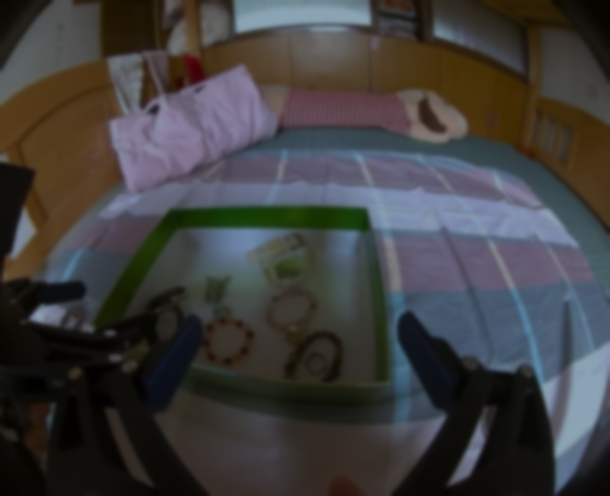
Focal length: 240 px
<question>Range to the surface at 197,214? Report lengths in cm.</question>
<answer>~30.2 cm</answer>
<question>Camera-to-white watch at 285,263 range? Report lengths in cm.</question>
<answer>~28.1 cm</answer>
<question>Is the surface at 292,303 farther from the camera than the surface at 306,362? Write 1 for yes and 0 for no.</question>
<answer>1</answer>
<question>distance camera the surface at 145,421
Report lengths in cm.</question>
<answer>~4.0 cm</answer>
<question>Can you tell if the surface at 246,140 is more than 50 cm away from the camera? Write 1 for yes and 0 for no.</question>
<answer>1</answer>
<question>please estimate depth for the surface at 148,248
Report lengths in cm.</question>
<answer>~25.8 cm</answer>
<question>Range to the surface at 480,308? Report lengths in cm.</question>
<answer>~22.6 cm</answer>
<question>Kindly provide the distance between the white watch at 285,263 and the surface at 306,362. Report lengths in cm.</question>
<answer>~12.1 cm</answer>
